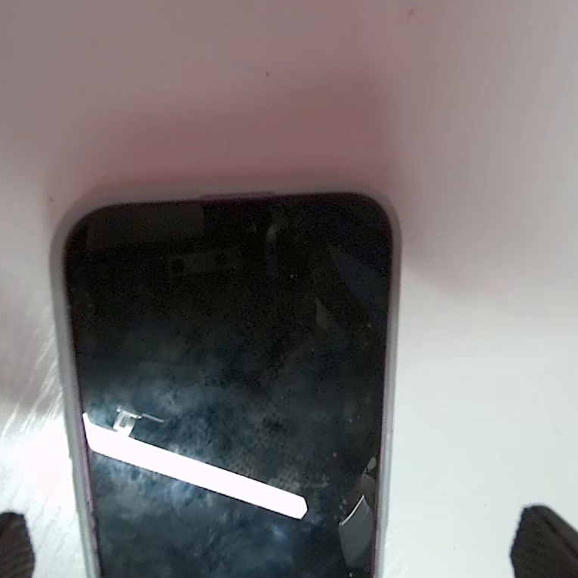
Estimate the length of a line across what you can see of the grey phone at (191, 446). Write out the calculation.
Actual size ~ 7.6 cm
Opposite edges: (69, 446), (391, 446)
Size in pixels = 391 - 69 = 322 px
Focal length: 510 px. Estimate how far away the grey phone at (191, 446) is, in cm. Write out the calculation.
Depth = focal length * actual size / size in pixels = 510 * 7.6 / 322 = 12.0 cm
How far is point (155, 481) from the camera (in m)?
0.116
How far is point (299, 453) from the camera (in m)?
0.122
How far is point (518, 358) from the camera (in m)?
0.144
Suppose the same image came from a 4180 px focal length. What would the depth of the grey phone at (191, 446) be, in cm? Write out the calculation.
Depth = focal length * actual size / size in pixels = 4180 * 7.6 / 322 = 98.7 cm
